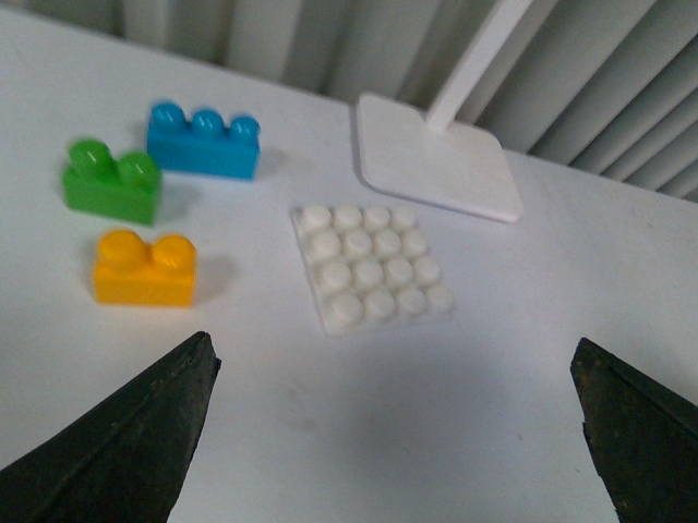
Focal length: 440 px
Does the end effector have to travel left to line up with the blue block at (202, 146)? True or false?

True

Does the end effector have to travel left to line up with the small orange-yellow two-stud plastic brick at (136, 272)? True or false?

True

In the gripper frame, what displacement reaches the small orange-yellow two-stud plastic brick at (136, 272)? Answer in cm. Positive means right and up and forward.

(-15, -8, 17)

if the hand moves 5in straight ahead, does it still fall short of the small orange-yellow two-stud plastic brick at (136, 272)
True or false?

True

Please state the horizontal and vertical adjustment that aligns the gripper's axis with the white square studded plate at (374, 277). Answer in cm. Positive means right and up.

(1, -13)

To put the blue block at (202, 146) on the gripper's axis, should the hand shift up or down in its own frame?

down

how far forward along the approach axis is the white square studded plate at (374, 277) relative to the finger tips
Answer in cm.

25

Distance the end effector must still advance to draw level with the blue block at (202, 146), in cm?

30

